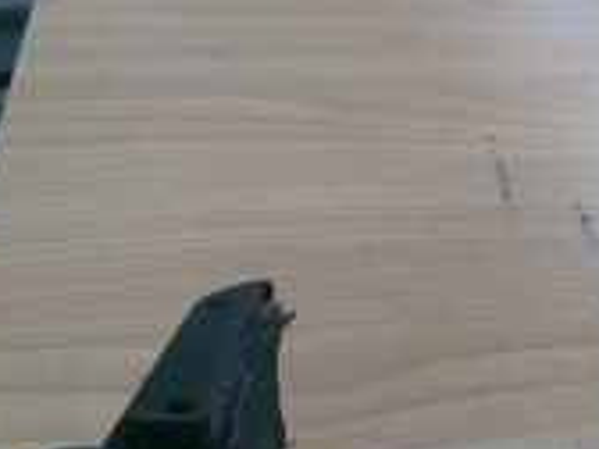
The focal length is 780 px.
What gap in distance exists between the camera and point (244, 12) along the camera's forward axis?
0.959 ft

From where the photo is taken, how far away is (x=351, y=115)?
24.9cm

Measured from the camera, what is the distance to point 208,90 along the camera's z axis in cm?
26.0

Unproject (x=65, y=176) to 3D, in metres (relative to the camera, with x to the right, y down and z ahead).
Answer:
(-0.066, -0.013, 0.231)

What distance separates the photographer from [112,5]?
29.6 centimetres

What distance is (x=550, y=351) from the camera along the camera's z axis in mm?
184

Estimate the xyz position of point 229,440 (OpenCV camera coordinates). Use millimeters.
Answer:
(-7, 21, 75)

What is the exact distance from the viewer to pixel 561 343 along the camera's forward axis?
18.5cm

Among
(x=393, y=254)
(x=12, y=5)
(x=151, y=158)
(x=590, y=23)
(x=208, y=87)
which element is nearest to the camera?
(x=393, y=254)

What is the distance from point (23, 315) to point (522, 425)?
0.12m

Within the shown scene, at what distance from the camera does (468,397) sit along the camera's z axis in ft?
0.57

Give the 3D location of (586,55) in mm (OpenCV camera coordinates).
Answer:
(102, -60, 271)

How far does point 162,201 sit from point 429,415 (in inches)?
3.88

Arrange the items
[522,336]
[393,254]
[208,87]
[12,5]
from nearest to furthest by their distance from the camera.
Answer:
[522,336]
[393,254]
[208,87]
[12,5]

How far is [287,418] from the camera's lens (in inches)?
6.79

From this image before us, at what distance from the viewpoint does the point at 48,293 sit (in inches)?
7.89

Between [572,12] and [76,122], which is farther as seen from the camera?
[572,12]

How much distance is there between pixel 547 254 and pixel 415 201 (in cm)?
4.0

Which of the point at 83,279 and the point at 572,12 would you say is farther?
the point at 572,12

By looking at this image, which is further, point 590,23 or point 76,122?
point 590,23

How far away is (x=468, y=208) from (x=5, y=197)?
0.13m

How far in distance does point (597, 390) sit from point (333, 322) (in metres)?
0.07

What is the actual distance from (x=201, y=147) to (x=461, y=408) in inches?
4.49
